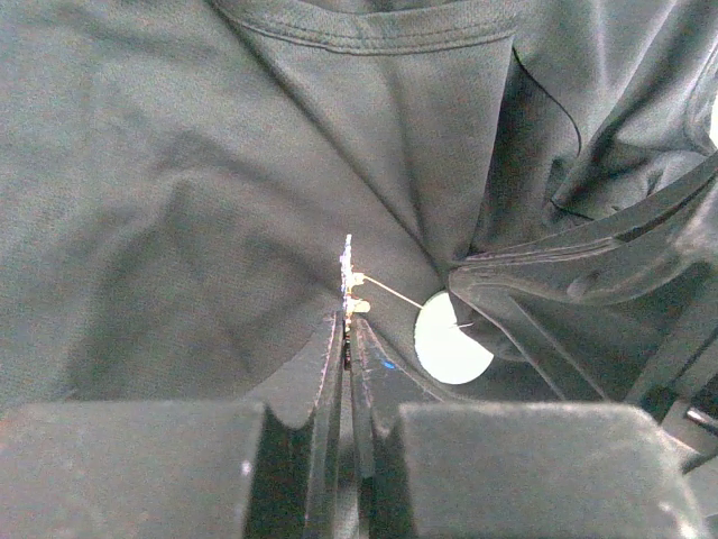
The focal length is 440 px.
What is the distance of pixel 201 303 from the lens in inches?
6.89

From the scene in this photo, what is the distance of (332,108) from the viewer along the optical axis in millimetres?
170

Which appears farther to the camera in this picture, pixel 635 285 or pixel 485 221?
pixel 485 221

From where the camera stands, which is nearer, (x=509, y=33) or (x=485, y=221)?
(x=509, y=33)

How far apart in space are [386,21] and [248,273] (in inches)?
4.29

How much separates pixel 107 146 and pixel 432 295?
14.0 cm

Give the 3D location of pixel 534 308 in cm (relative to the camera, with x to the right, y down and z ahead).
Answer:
(6.2, 1.2, 14.7)

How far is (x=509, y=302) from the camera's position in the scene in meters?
0.16

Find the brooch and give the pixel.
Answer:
[348, 270]

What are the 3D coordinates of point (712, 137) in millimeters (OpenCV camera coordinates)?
(180, -68, 216)

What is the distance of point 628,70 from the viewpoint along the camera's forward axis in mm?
183

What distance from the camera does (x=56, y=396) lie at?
167 millimetres

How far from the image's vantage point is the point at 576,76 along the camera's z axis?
0.581 ft

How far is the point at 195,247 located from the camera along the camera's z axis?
0.556 ft

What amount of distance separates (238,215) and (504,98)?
12.2 cm

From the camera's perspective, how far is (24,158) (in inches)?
6.07

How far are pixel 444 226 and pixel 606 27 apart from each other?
0.366 ft

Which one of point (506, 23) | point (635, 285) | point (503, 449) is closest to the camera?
point (503, 449)
